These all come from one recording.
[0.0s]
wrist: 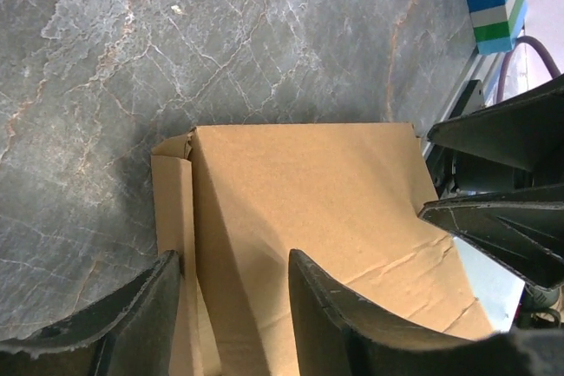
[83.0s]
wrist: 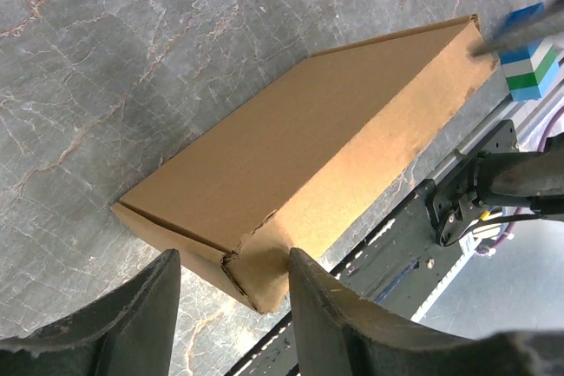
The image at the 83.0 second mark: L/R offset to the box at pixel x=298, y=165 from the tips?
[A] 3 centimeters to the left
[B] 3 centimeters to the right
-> [B] 3 centimeters to the right
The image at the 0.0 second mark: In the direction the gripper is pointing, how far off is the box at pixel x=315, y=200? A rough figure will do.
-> 3 centimeters
